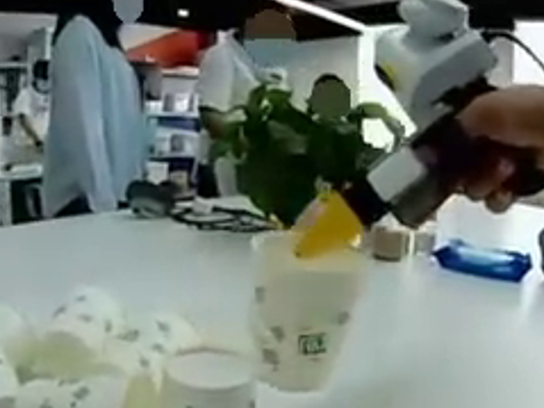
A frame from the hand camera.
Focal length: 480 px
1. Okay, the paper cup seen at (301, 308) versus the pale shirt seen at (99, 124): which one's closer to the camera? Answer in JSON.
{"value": "paper cup"}
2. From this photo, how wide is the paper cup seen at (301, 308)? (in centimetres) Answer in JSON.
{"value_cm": 6.1}
